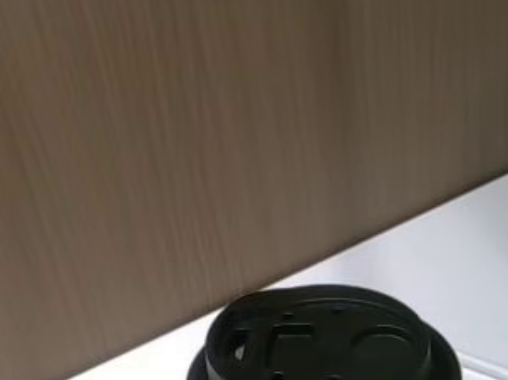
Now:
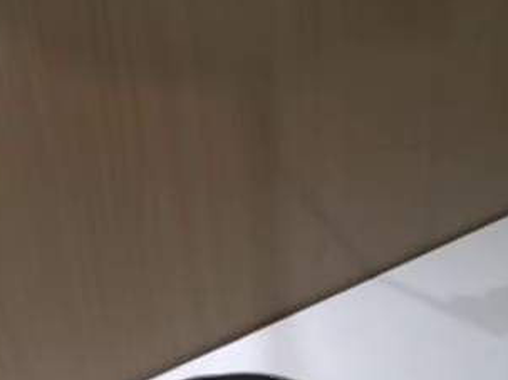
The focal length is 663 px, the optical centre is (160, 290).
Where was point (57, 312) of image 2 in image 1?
[119, 239]
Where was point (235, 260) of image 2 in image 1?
[308, 179]
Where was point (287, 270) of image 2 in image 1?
[365, 189]
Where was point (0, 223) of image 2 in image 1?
[55, 144]
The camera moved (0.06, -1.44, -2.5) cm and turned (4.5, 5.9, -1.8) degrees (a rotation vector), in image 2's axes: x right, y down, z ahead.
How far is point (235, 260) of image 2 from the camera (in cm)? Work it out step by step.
Same point in image 1: (308, 179)
Lens distortion: small
Without the rotation = (308, 179) rotated by (-4.5, -5.9, 1.8) degrees = (239, 237)
Parallax in y = 237 - 260 = -23 px
Pixels from centre = 237 - 290 = -53 px
Depth = (focal length * move down - pixels from centre * move ahead) / parallax = (663 * (-1.44) - (-53) * (-2.5)) / (-23) = (-954.72 - 132.5) / (-23) = -1087.22 / (-23) = 47.3 cm
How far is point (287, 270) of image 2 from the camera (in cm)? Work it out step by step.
Same point in image 1: (365, 189)
Lens distortion: small
Without the rotation = (365, 189) rotated by (-4.5, -5.9, 1.8) degrees = (293, 249)
Parallax in y = 249 - 270 = -21 px
Pixels from centre = 249 - 290 = -41 px
Depth = (focal length * move down - pixels from centre * move ahead) / parallax = (663 * (-1.44) - (-41) * (-2.5)) / (-21) = (-954.72 - 102.5) / (-21) = -1057.22 / (-21) = 50.3 cm
